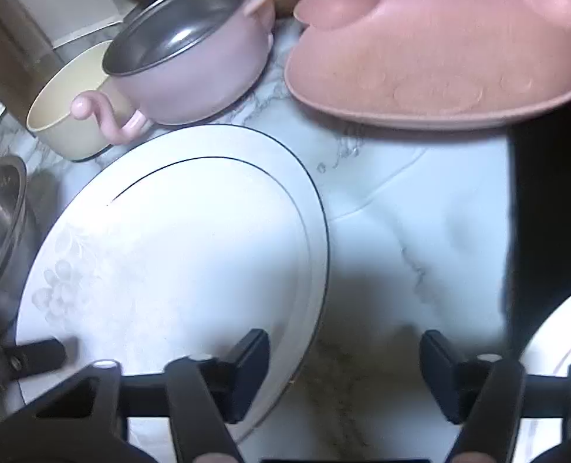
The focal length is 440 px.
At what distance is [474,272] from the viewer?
7.42 inches

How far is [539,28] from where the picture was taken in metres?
0.231

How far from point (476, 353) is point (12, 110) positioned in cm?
50.6

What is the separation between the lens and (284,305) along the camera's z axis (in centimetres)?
19.7

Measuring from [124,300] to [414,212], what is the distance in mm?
173

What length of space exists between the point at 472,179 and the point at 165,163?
189 mm

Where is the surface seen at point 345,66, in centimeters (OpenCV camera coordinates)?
(3.9, -11.5, 28.7)

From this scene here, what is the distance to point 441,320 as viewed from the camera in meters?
0.183

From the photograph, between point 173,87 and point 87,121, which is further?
point 87,121

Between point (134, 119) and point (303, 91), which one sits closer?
point (303, 91)

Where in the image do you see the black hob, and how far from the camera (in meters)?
(561,202), 0.182 meters

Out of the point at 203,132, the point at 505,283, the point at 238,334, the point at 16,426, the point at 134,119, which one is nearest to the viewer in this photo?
the point at 16,426

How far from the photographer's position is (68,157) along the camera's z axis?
36.1 centimetres

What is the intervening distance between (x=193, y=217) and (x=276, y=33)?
205 mm

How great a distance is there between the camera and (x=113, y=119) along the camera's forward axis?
0.298 m

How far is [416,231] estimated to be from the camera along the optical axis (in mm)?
212

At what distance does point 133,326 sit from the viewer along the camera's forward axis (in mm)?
234

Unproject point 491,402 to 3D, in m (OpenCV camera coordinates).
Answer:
(0.038, 0.032, 0.071)
